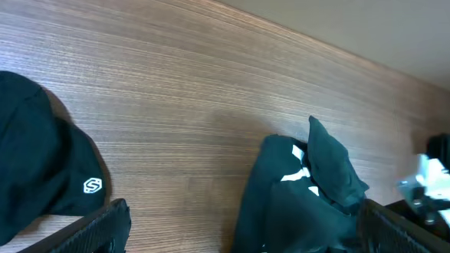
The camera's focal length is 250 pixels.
| forward end effector travel left to the dark fabric @ (48,159) (mm) | 135 |
| forward end effector travel left to the logo (mm) | 144 |
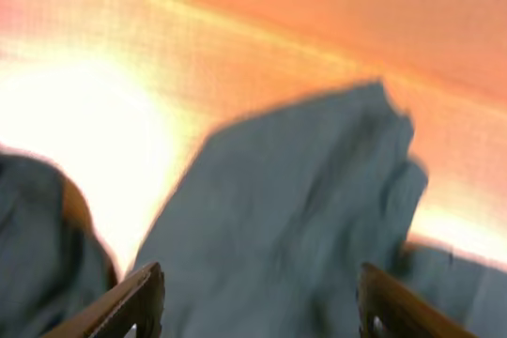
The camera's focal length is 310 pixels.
| forward end effector travel left to the dark fabric @ (34,267) (mm) | 87 |
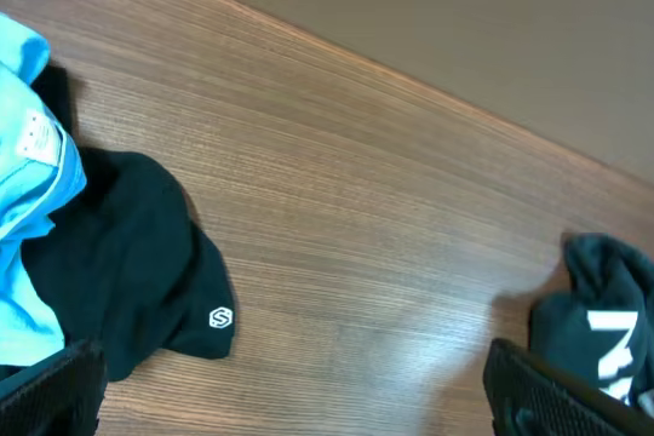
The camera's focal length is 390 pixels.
| forward end effector travel left to the logo @ (221,315) (mm) | 177 |
